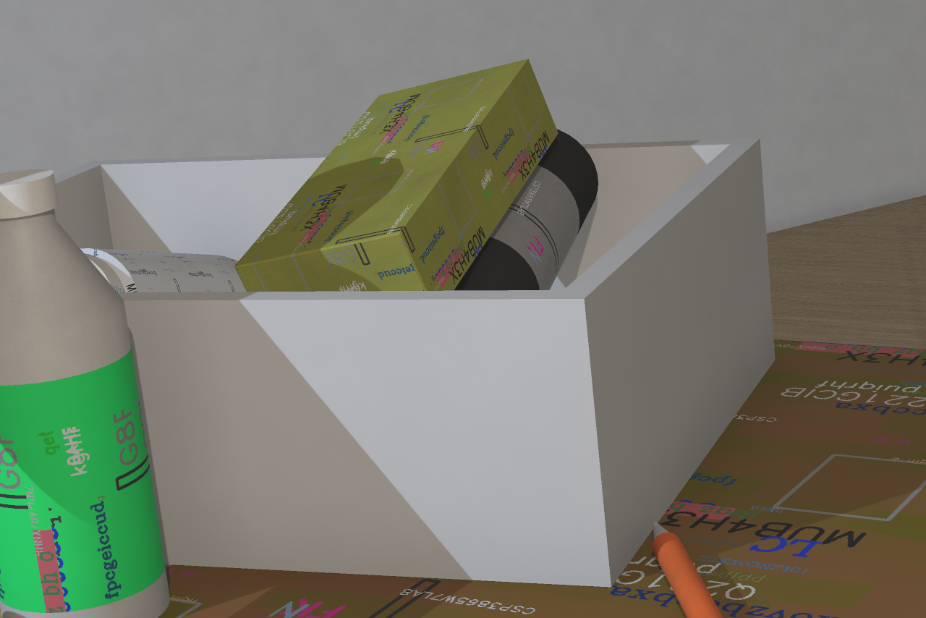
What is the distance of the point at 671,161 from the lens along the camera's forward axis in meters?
1.055

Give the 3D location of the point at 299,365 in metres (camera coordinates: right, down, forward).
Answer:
(-0.067, 0.023, 0.834)

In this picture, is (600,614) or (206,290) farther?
(206,290)

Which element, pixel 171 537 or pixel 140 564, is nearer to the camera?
pixel 140 564

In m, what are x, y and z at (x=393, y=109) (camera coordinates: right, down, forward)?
(-0.034, -0.099, 1.011)

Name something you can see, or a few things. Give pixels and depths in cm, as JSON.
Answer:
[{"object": "box", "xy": [409, 189], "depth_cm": 90.4}]

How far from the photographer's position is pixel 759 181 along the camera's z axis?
1.046m

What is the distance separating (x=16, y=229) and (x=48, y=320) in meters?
0.039

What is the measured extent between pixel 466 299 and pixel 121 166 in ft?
1.423

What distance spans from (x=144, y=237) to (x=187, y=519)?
341 mm

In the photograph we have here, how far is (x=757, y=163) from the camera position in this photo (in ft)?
3.419

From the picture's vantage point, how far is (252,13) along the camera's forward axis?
3488 millimetres

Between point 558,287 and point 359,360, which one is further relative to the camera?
point 558,287

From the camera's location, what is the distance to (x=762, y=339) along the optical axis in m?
1.052

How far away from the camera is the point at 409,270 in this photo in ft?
2.856

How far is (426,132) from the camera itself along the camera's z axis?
96.2 centimetres

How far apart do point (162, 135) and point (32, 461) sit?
270.6cm

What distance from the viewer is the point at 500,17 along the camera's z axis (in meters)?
3.715
